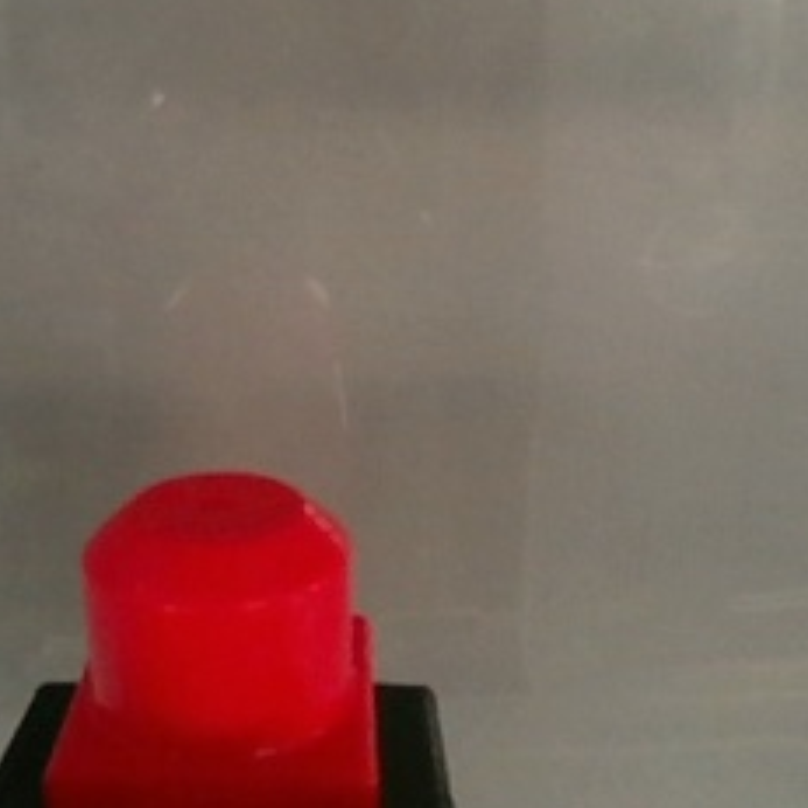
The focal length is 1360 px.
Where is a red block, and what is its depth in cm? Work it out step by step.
Position in the image: (215, 799)
Edge pixels: (47, 783), (379, 783)
Apparent size = 379 − 47 = 332 px
Actual size ≈ 3.1 cm
Depth = focal length × actual size / apparent size = 1360 × 3.1 / 332 = 12.7 cm
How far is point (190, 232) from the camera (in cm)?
17.3
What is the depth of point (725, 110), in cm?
16.9
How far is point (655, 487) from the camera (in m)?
0.185
